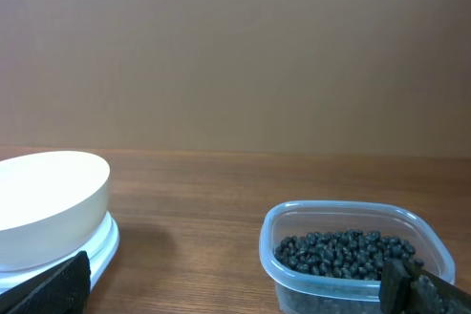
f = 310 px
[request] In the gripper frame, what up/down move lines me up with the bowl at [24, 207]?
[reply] 139 mm down
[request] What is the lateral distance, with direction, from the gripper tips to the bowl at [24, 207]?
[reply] 268 mm to the left
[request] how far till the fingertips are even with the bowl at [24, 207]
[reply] 246 mm
